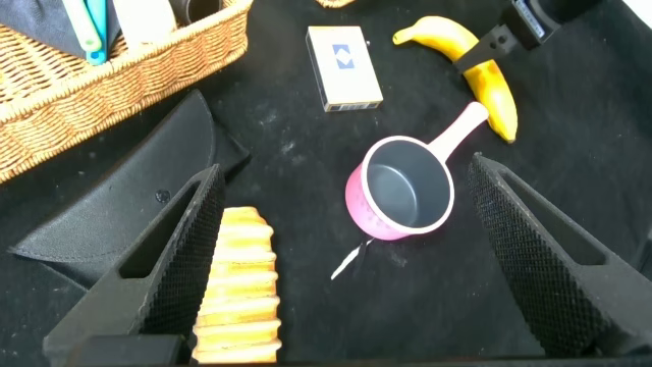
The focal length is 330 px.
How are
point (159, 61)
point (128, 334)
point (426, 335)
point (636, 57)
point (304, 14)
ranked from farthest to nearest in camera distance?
point (636, 57) > point (304, 14) > point (426, 335) > point (159, 61) > point (128, 334)

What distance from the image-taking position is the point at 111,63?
0.233 metres

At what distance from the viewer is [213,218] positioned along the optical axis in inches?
4.31

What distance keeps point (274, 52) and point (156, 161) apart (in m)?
0.177

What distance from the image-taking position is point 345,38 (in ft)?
1.180

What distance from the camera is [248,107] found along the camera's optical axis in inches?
12.61

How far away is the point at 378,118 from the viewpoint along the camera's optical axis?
35.7 centimetres

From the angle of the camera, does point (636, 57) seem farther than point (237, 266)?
Yes

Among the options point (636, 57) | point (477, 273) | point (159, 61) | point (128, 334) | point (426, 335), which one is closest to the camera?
point (128, 334)

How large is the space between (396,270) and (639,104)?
476 millimetres

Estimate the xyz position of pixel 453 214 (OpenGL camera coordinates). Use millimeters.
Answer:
(139, -34, -341)

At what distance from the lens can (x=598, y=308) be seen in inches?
2.53

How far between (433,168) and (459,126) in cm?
4.8

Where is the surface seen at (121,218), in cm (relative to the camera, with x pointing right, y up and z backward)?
(-14.0, -2.6, -23.0)

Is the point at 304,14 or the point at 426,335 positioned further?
the point at 304,14

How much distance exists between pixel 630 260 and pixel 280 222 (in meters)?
0.414

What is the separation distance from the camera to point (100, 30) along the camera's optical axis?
272 mm

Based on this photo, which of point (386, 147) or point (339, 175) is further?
point (339, 175)

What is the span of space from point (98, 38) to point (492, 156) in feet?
1.336

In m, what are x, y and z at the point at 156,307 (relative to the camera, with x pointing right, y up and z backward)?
(-0.035, -0.027, -0.070)

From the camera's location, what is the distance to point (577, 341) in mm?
70

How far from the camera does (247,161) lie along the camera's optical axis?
302mm

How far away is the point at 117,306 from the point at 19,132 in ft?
0.787
